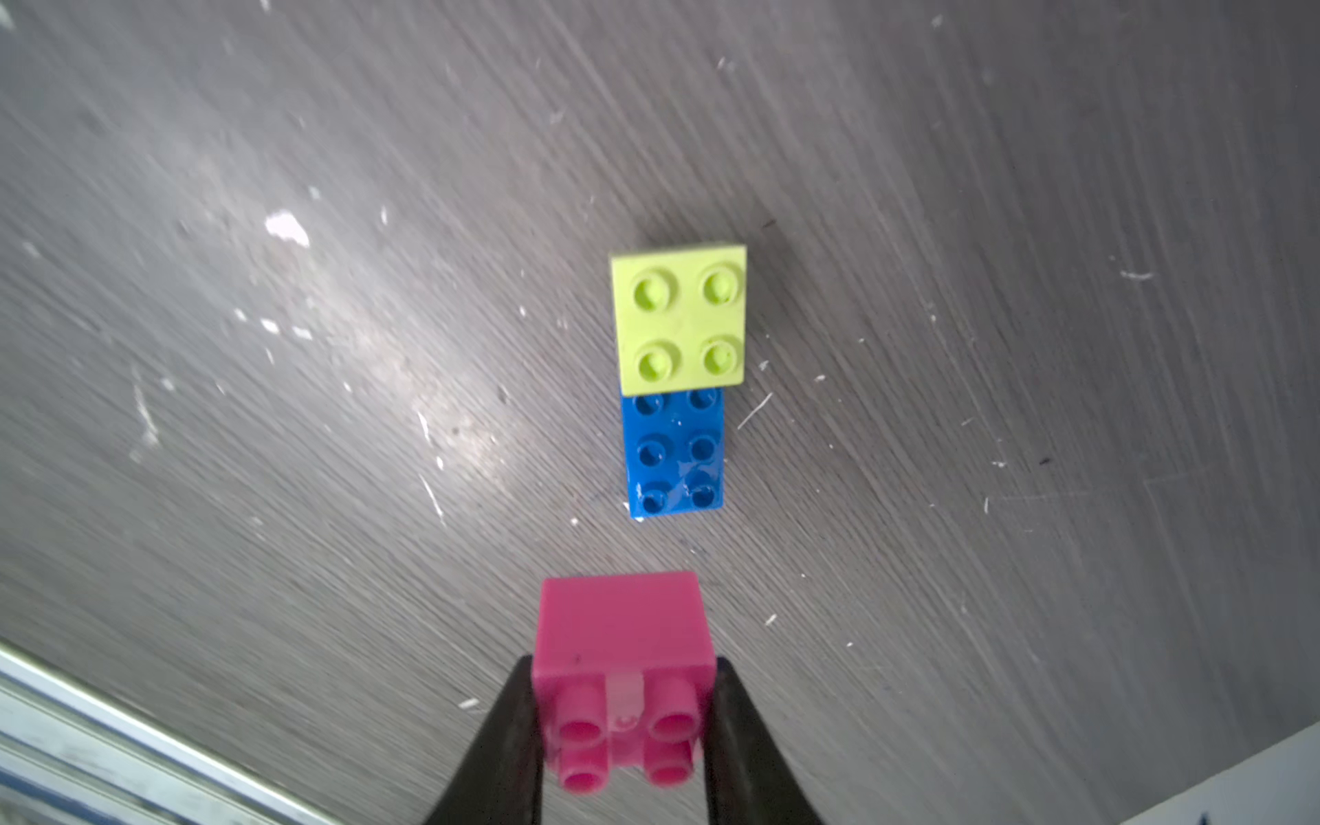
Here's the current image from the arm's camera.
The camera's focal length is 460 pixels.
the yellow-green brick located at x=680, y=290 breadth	1.2 in
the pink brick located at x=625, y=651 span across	1.3 in
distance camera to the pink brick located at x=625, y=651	3.3 in
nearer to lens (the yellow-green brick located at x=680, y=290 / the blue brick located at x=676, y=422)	the yellow-green brick
